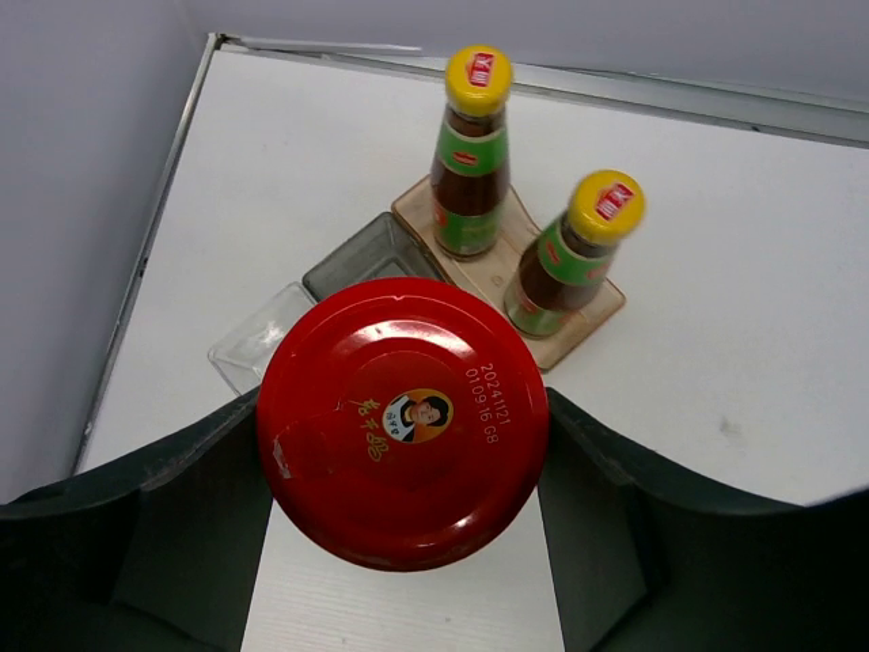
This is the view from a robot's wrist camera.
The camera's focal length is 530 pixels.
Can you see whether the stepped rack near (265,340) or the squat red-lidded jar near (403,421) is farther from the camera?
The stepped rack is the farther one.
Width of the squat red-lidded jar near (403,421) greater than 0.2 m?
no
